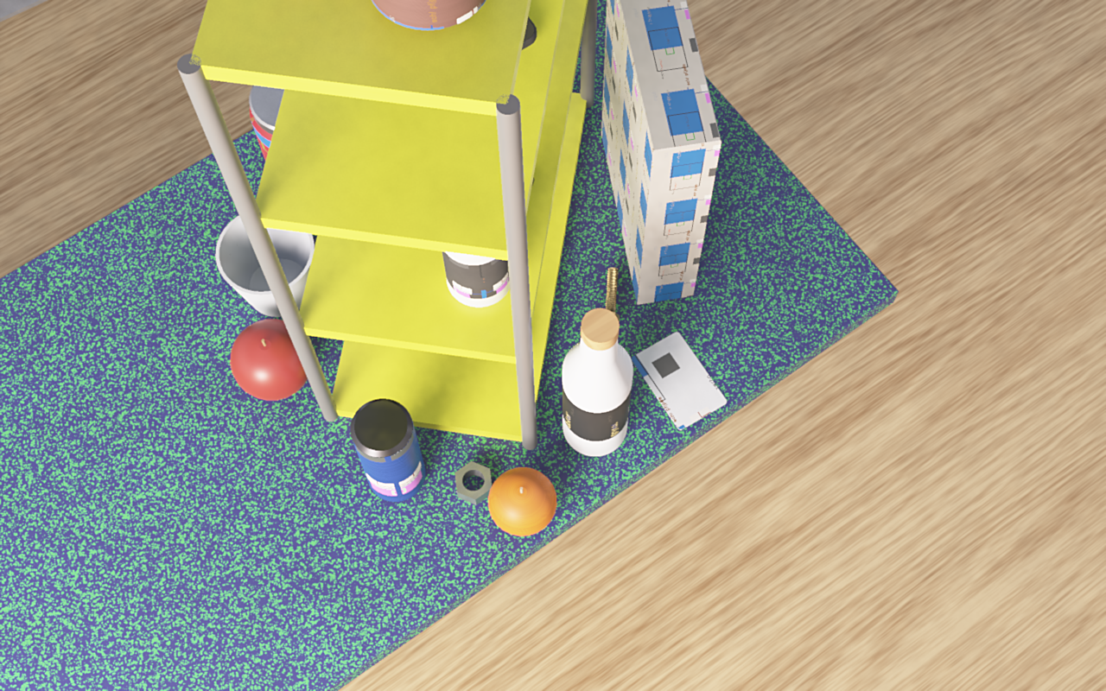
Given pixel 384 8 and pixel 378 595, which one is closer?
pixel 384 8

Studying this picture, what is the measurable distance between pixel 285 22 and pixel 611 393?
0.486 meters

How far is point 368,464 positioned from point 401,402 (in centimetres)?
12.7

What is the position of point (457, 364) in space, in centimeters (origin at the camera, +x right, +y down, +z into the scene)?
(-9.0, 1.8, 142.3)

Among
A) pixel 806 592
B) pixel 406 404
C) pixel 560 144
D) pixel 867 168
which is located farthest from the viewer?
pixel 867 168

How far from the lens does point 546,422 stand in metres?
1.414

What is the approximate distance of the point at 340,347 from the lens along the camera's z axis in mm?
1446

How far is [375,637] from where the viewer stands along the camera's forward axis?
52.59 inches

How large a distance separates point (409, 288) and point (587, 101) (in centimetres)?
38.7

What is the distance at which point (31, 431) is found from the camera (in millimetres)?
1415

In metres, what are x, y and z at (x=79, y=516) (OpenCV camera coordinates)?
(-0.432, 0.157, 1.381)

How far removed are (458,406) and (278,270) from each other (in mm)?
322

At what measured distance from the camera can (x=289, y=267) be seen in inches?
58.09

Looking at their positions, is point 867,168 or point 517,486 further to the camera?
point 867,168

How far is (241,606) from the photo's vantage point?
134.7cm

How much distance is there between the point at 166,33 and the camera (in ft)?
7.984

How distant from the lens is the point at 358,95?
887 millimetres
